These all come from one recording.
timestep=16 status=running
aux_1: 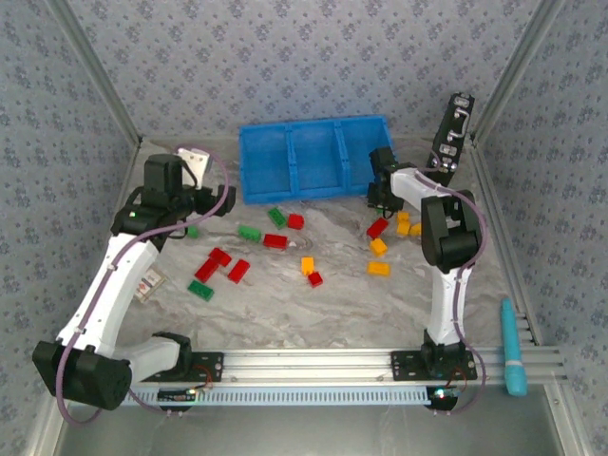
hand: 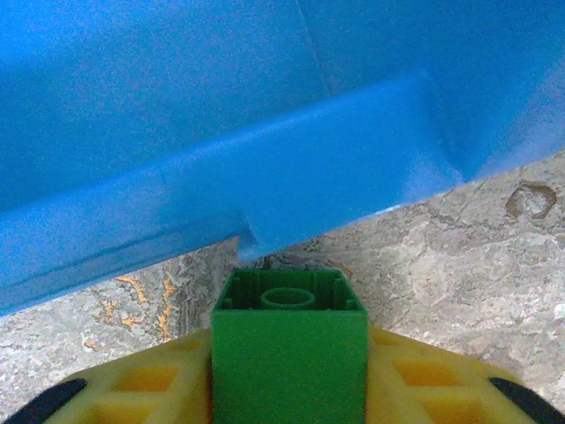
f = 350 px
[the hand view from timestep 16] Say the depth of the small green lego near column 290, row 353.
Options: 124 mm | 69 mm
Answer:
69 mm
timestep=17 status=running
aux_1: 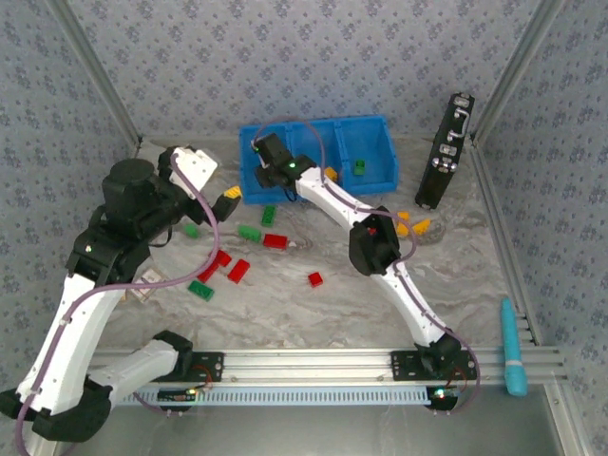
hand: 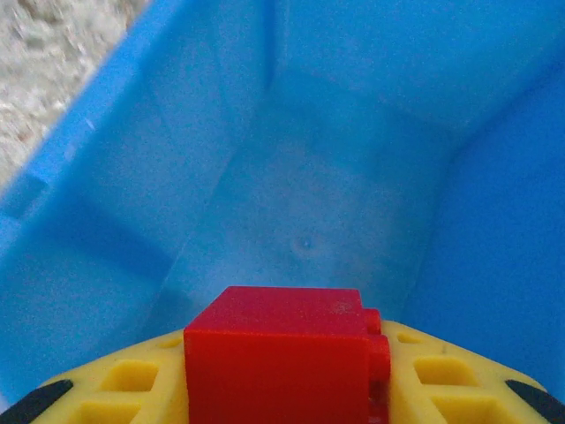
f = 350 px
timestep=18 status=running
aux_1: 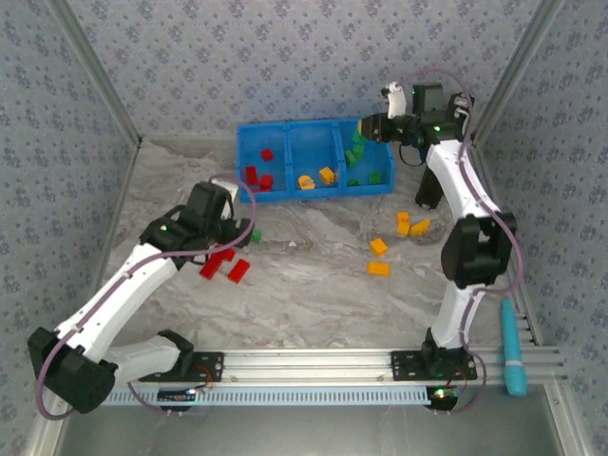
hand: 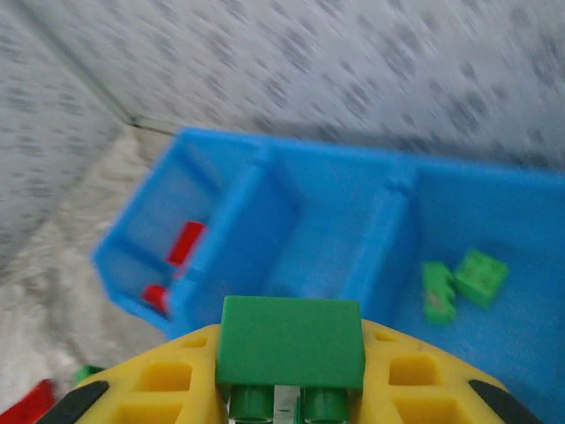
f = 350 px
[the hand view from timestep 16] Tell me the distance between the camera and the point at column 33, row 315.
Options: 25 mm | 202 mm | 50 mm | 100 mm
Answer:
100 mm
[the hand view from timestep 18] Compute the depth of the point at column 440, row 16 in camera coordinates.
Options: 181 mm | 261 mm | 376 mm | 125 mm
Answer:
261 mm
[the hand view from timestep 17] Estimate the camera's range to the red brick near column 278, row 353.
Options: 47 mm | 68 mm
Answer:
68 mm
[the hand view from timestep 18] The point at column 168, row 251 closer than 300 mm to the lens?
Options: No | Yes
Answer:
No
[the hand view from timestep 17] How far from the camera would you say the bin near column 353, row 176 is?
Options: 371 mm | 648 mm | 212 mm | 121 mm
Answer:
212 mm
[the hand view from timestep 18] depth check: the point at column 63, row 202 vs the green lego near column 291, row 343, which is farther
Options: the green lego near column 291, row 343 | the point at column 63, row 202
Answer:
the point at column 63, row 202
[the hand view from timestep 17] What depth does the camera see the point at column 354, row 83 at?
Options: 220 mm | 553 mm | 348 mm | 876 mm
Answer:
220 mm
